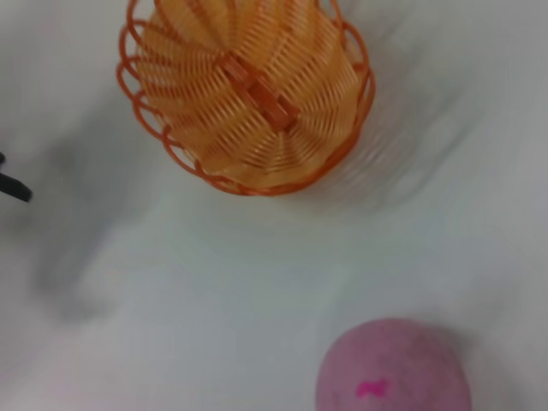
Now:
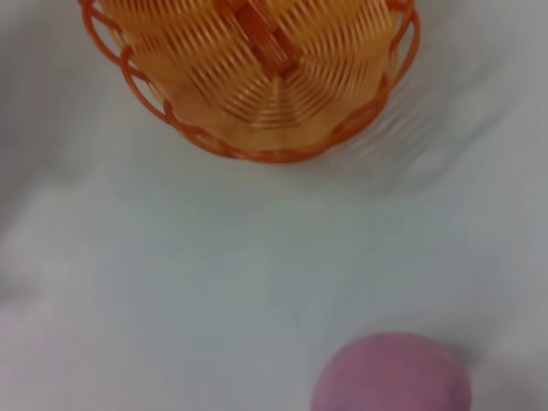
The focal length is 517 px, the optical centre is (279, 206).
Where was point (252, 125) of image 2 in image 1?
[265, 170]
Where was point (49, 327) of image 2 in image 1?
[125, 348]
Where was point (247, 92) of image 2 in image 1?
[260, 147]
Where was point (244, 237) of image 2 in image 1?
[268, 260]
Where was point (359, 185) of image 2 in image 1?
[355, 207]
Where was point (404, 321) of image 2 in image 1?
[401, 312]
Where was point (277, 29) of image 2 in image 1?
[280, 96]
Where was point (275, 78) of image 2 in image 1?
[280, 132]
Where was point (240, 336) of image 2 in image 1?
[271, 339]
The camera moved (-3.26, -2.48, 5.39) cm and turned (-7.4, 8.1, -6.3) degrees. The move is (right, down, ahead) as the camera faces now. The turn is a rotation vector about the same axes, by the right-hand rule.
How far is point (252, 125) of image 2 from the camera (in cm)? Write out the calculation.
Match in image 1: (265, 170)
Lens distortion: small
Corrected for the turn = (265, 170) rotated by (7.4, -8.1, 6.3) degrees = (198, 95)
Disparity in x = 198 - 252 = -54 px
Pixels from centre = 198 - 279 = -81 px
Depth = (focal length * move right - pixels from centre * move ahead) / disparity = (517 * (-3.26) - (-81) * 5.39) / (-54) = (-1685.42 - (-436.59)) / (-54) = -1248.83 / (-54) = 23.1 cm
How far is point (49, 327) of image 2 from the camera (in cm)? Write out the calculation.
Match in image 1: (125, 348)
Lens distortion: small
Corrected for the turn = (125, 348) rotated by (7.4, -8.1, 6.3) degrees = (35, 262)
Disparity in y = 262 - 327 = -65 px
Pixels from centre = 262 - 206 = 56 px
Depth = (focal length * move down - pixels from centre * move ahead) / disparity = (517 * (-2.48) - 56 * 5.39) / (-65) = (-1282.16 - 301.84) / (-65) = -1584 / (-65) = 24.4 cm
